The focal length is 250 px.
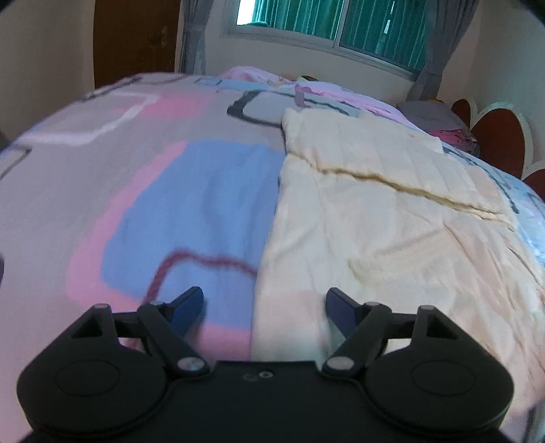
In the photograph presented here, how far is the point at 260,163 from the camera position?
0.319 m

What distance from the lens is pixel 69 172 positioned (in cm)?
23.8

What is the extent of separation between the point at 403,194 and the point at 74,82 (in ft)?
8.369

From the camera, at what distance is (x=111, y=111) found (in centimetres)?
37.6

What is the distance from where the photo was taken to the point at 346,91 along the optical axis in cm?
88.7

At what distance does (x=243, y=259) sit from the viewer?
0.208 meters

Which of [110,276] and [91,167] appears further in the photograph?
[91,167]

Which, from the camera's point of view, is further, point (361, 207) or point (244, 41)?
point (244, 41)

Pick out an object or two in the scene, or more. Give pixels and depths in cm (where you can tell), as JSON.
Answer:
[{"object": "brown door", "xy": [136, 37], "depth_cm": 141.7}, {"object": "large cream garment", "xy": [374, 218], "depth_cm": 24.6}, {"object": "window", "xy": [334, 24]}]

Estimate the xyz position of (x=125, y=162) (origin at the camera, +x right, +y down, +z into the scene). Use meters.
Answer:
(-0.175, -0.083, 0.269)

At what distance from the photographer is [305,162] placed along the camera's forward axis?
1.005ft

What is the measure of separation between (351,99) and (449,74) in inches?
65.79

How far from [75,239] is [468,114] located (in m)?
2.405

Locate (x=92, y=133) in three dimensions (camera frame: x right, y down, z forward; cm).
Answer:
(-27.9, -15.5, 31.0)

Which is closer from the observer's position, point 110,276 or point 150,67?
point 110,276

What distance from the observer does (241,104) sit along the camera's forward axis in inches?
19.24

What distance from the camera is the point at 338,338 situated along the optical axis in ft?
0.491

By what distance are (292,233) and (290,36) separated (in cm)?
199.7
